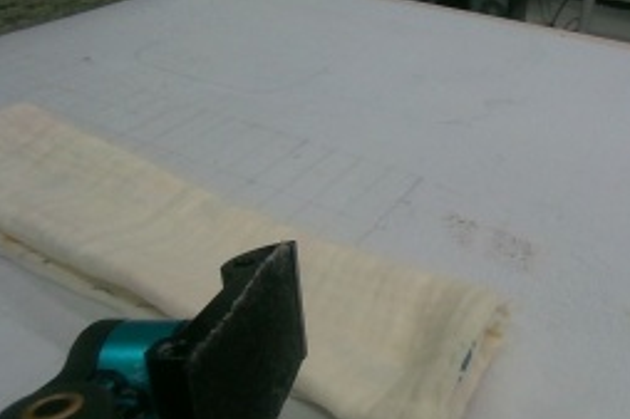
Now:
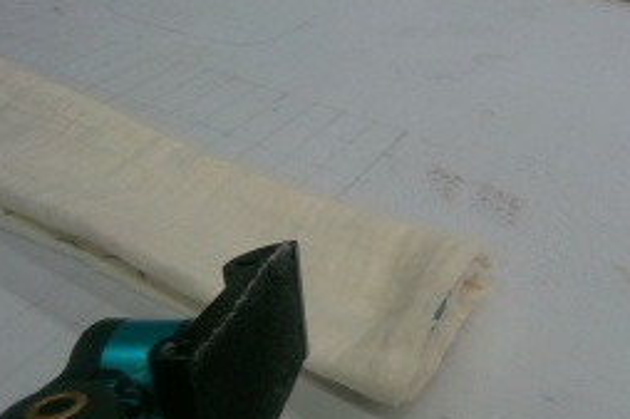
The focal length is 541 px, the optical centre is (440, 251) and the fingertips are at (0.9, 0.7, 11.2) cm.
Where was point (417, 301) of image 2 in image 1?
[444, 351]
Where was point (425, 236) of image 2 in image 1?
[448, 285]
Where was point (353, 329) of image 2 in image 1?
[383, 380]
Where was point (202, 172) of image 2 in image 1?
[230, 222]
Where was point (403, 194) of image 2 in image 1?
[420, 241]
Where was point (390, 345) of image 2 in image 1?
[420, 397]
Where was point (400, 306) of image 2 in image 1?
[427, 356]
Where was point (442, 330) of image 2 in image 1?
[467, 380]
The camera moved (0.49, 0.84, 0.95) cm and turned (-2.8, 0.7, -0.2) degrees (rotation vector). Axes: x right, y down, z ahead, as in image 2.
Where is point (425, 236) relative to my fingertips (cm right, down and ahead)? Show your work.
Same point in image 1: (448, 285)
Lens distortion: small
Without the rotation = (448, 285) rotated by (2.8, -0.7, 0.2) degrees = (441, 259)
Shift in y = 259 - 236 = 23 px
Pixels from centre = 259 - 251 = 8 px
Depth = (focal length * move down - pixels from centre * move ahead) / shift = (541 * 0.84 - 8 * 0.95) / 23 = (454.44 - 7.6) / 23 = 446.84 / 23 = 19.4 cm
Right of the camera = (x - centre x) * depth / focal length = (425 - 440) * 19.4 / 541 = -0.5 cm
Down from the camera = (y - centre y) * depth / focal length = (236 - 251) * 19.4 / 541 = -0.5 cm
Offset = (right, down, depth) - fingertips = (-0.5, -0.5, 19.4) - (0.9, 0.7, 11.2) = (-1.4, -1.2, 8.2) cm
If I closed now, would that point be between the fingertips? no
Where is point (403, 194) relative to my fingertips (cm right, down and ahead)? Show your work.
Same point in image 1: (420, 241)
Lens distortion: small
Without the rotation = (420, 241) rotated by (2.8, -0.7, 0.2) degrees = (413, 214)
Shift in y = 214 - 194 = 20 px
Pixels from centre = 214 - 251 = -37 px
Depth = (focal length * move down - pixels from centre * move ahead) / shift = (541 * 0.84 - (-37) * 0.95) / 20 = (454.44 - (-35.15)) / 20 = 489.59 / 20 = 24.5 cm
Right of the camera = (x - centre x) * depth / focal length = (403 - 440) * 24.5 / 541 = -1.7 cm
Down from the camera = (y - centre y) * depth / focal length = (194 - 251) * 24.5 / 541 = -2.6 cm
Offset = (right, down, depth) - fingertips = (-1.7, -2.6, 24.5) - (0.9, 0.7, 11.2) = (-2.6, -3.3, 13.3) cm
If I closed now, would that point be between the fingertips? no
